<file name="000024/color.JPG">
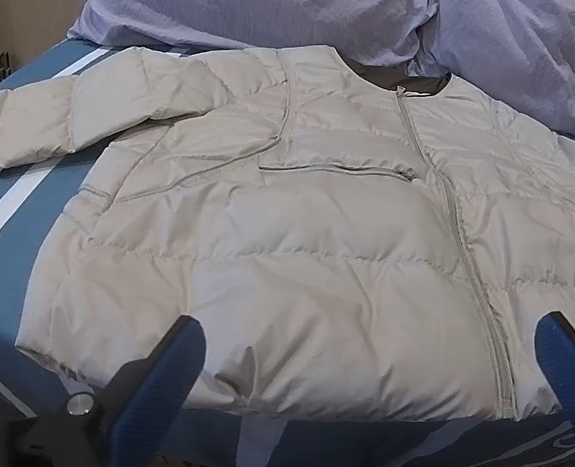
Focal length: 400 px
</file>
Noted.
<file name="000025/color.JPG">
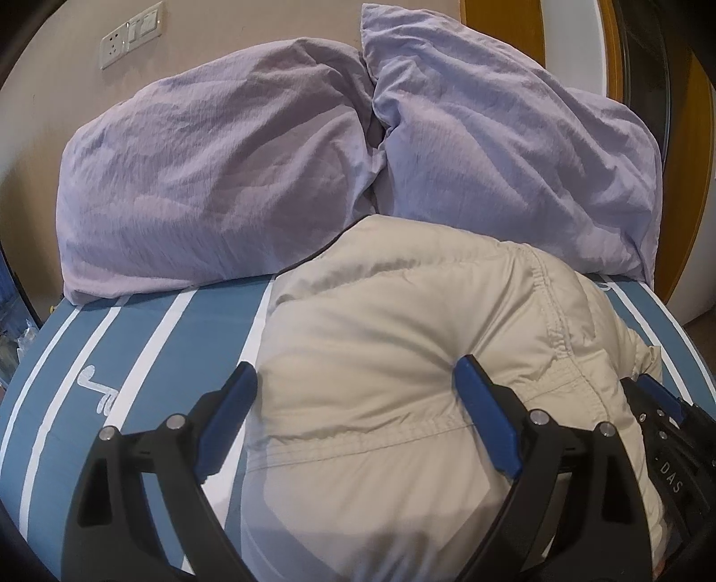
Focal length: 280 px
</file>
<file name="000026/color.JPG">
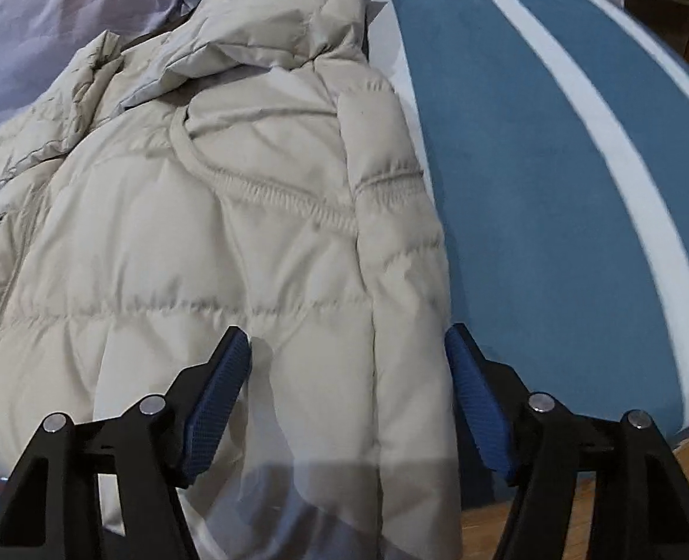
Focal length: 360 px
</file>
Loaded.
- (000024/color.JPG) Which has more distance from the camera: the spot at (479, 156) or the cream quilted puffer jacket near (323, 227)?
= spot at (479, 156)
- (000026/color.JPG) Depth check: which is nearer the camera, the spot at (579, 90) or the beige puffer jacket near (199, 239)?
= beige puffer jacket near (199, 239)
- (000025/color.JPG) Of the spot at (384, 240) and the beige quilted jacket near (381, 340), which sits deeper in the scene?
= spot at (384, 240)
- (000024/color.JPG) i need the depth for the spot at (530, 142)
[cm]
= 47.2
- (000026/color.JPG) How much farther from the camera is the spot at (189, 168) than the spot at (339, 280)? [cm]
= 3.2
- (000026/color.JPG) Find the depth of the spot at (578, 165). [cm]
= 15.5
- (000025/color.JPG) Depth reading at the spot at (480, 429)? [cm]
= 8.3
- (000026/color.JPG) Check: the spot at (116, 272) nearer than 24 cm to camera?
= yep
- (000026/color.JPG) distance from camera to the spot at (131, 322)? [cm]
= 13.1
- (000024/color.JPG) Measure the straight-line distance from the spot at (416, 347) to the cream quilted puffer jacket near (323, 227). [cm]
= 9.6
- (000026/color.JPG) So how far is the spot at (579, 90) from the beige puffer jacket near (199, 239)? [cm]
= 24.6
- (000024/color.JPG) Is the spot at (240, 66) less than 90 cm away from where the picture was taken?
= yep
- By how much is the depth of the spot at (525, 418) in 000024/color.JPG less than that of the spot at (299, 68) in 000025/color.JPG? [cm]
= 5.4
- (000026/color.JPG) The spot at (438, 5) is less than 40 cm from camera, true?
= yep
